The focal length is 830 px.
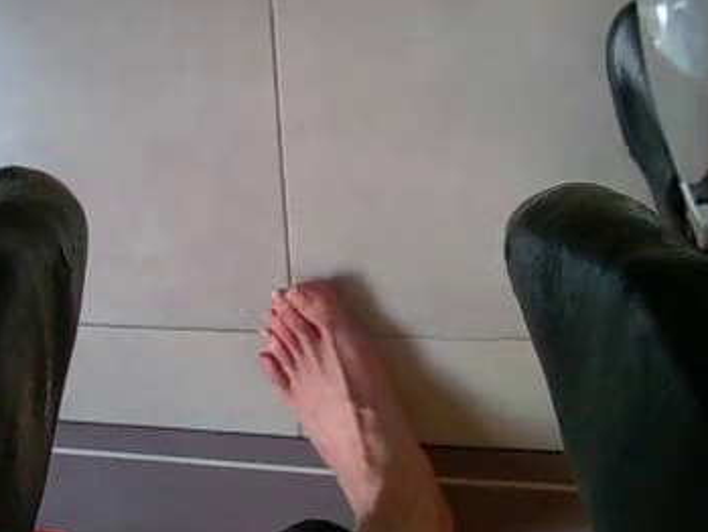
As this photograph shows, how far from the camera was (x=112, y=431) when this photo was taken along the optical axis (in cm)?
74.4

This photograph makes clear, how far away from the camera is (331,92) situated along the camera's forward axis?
0.64 metres

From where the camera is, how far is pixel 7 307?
0.07m

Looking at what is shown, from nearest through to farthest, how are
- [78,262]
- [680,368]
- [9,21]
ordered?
1. [680,368]
2. [78,262]
3. [9,21]

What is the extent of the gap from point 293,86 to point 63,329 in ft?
1.86

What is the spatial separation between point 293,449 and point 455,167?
0.28 m

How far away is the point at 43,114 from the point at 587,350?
64.8cm

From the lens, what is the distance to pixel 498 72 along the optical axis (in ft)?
2.03

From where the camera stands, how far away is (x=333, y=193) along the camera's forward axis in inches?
25.98

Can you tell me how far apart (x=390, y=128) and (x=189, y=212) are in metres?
0.18

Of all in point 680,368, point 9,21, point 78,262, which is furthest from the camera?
point 9,21

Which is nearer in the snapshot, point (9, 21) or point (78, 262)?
point (78, 262)

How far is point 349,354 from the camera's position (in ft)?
2.27

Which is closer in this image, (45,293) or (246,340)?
(45,293)

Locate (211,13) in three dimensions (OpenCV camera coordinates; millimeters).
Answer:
(-111, -199, 620)

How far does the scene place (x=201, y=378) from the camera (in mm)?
718

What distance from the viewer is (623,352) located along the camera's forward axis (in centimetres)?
7.8

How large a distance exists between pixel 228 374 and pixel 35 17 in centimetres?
34.5

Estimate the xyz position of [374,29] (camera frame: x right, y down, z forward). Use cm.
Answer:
(1.5, -18.1, 61.6)

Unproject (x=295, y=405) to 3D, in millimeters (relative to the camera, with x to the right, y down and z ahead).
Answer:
(-52, 118, 712)

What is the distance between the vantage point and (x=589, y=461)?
0.287 ft

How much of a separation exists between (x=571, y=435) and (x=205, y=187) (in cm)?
59.5

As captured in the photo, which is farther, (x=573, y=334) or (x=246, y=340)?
(x=246, y=340)
